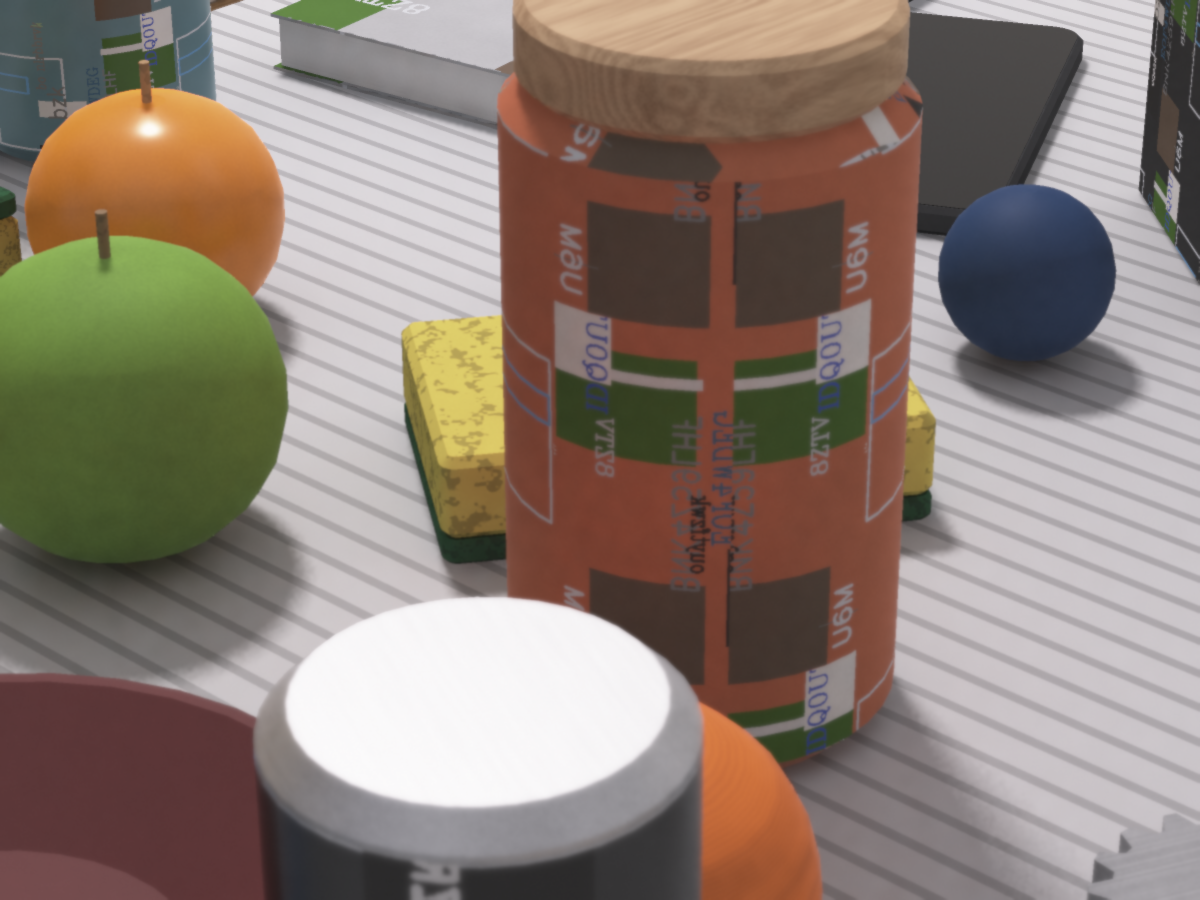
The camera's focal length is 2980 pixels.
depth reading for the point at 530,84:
522 millimeters
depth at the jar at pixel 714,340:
520 millimeters
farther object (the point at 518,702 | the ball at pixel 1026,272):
The ball at pixel 1026,272
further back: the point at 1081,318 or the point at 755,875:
The point at 1081,318
